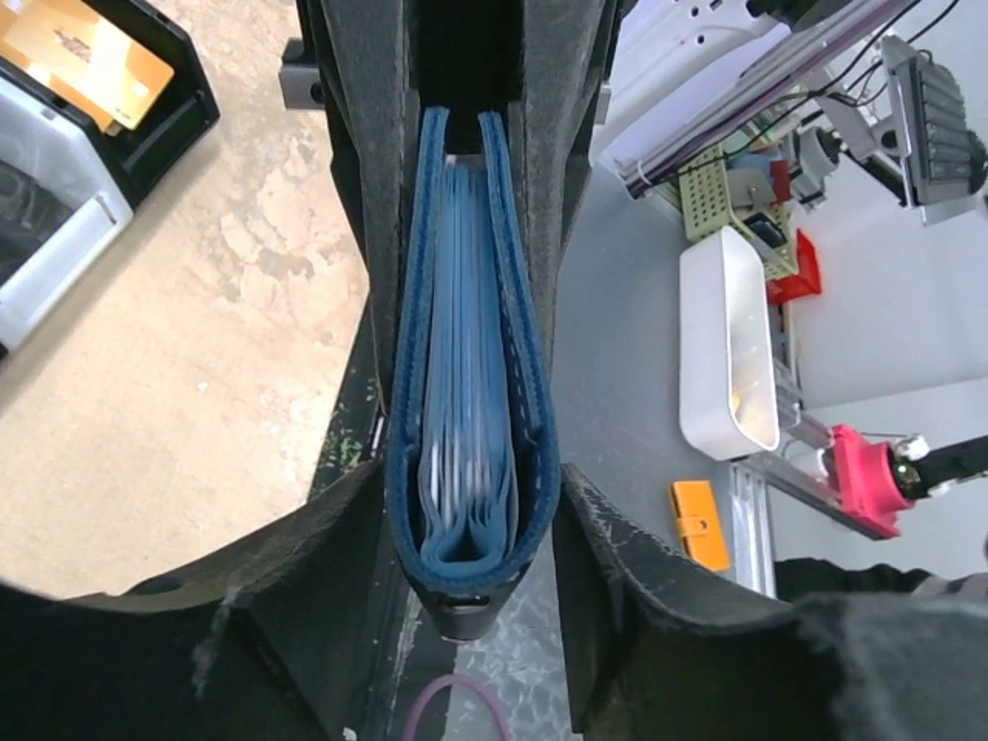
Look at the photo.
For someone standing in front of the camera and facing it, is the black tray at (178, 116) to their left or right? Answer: right
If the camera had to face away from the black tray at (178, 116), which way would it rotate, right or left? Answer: right
